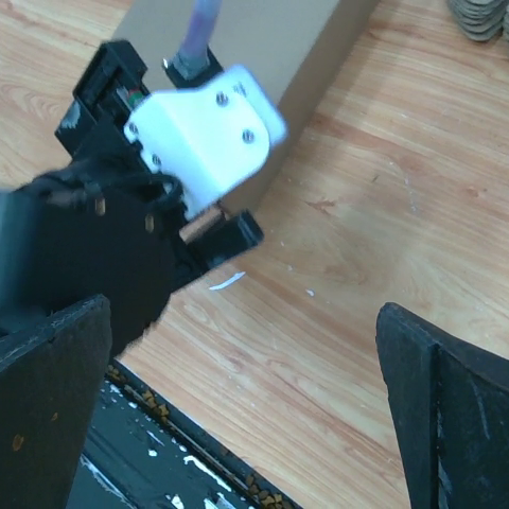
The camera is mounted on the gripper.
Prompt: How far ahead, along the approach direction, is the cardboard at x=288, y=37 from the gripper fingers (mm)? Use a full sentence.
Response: The fingertips would come level with the cardboard at x=288, y=37 after a forward move of 273 mm.

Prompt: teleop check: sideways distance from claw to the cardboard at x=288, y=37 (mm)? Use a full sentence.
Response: To be in line with the cardboard at x=288, y=37, the fingertips should slide 27 mm to the right.

